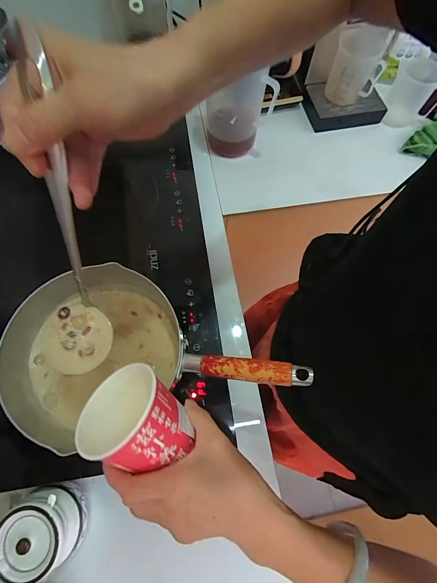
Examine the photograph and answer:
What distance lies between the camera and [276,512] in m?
0.235

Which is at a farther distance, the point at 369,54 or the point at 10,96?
the point at 369,54

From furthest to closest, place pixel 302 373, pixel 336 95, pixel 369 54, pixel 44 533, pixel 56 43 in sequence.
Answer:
pixel 336 95, pixel 369 54, pixel 44 533, pixel 302 373, pixel 56 43

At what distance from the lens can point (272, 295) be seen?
1.984ft

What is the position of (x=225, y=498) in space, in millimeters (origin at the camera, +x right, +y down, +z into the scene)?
(6, 171, 235)

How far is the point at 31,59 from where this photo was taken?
0.168 metres

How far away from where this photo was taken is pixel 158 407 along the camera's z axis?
0.247 meters

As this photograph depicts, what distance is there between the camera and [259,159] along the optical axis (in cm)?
69.1

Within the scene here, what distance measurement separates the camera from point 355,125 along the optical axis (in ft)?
2.371

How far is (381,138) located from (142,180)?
63.0 cm

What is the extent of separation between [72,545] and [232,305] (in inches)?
16.55

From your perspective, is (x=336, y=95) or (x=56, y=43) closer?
(x=56, y=43)

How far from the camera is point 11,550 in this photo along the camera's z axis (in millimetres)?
345

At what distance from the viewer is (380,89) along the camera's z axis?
0.774 metres

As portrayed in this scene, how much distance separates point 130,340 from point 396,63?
3.018ft

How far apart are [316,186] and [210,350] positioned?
561mm

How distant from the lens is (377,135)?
0.733 metres

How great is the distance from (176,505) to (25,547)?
0.886 ft

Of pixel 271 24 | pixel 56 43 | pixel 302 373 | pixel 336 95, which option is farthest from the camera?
pixel 336 95

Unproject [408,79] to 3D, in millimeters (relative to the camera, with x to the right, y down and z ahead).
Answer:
(452, -503, 673)

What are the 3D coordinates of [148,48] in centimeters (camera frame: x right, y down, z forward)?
(-4.5, -15.7, 18.3)

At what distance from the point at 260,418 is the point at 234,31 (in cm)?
51.1

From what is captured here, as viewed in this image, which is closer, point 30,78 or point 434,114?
point 30,78
